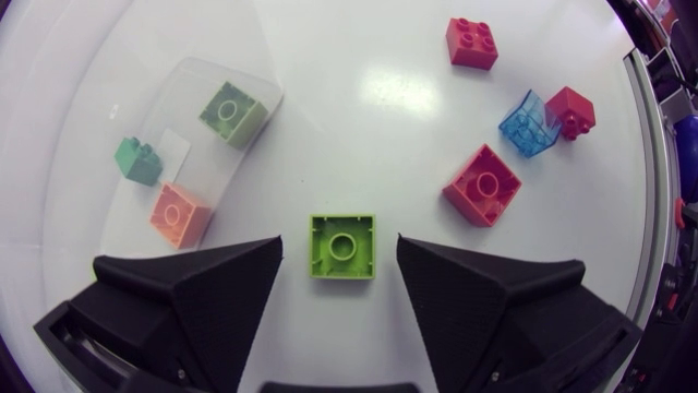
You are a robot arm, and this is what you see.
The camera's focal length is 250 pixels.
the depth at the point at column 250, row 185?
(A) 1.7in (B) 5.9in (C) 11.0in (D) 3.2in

B

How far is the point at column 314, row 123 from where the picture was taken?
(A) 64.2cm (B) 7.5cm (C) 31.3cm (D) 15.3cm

D

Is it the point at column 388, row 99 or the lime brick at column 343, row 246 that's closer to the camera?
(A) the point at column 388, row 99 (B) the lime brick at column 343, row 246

B

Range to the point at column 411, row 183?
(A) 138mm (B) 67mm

A

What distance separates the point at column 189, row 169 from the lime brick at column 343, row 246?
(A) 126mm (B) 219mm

A

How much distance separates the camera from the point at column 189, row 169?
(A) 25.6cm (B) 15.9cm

B

